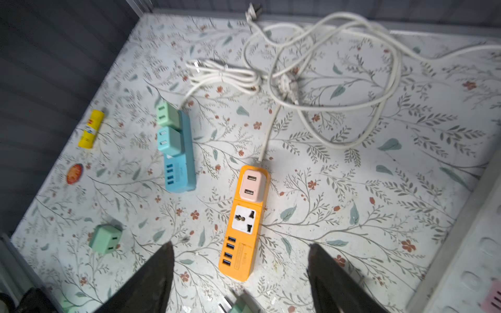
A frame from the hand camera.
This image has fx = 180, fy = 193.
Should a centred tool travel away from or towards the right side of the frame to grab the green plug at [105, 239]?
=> away from
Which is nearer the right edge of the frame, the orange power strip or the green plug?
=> the orange power strip
